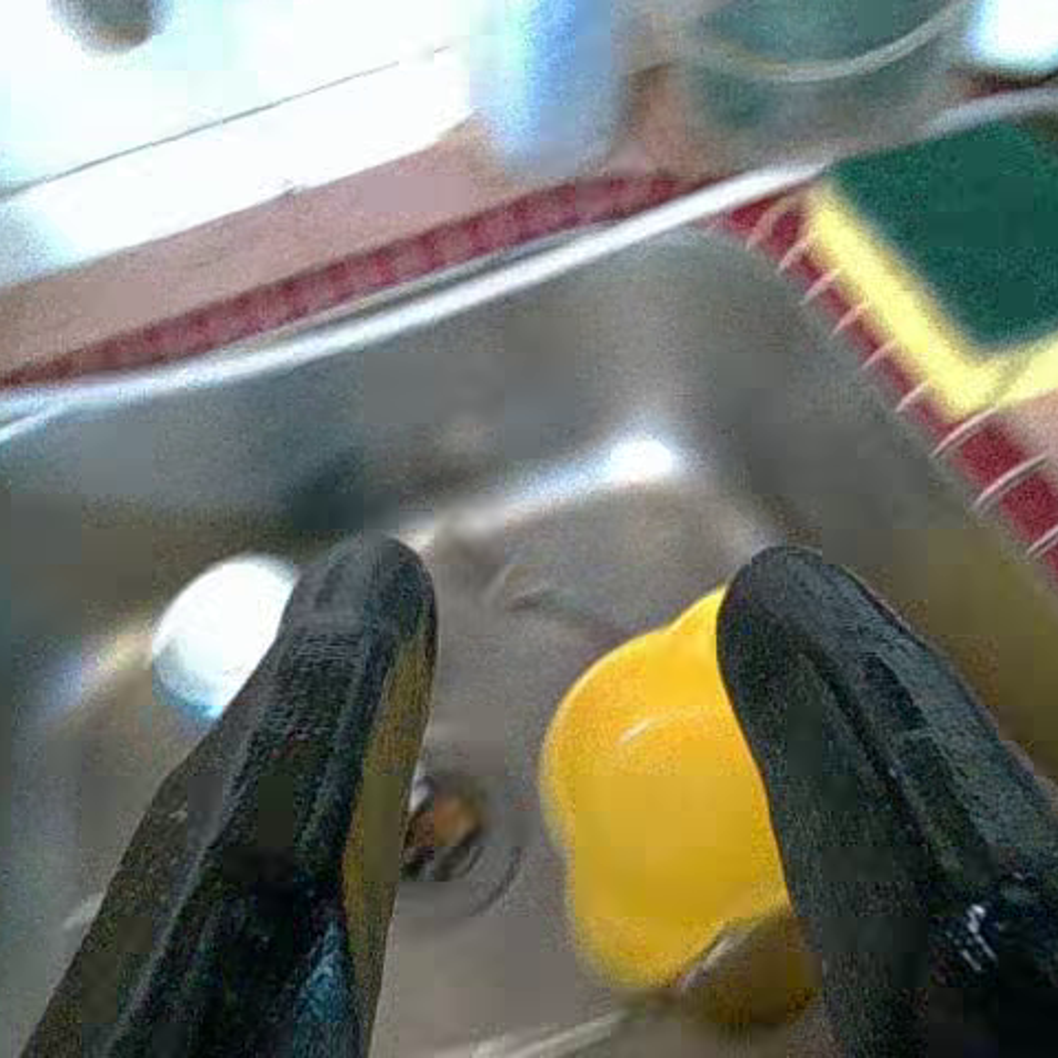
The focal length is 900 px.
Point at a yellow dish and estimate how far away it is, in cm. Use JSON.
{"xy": [649, 781], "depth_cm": 33.4}
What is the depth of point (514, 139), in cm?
34.0
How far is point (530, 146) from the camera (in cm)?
34.2
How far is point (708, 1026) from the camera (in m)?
0.313
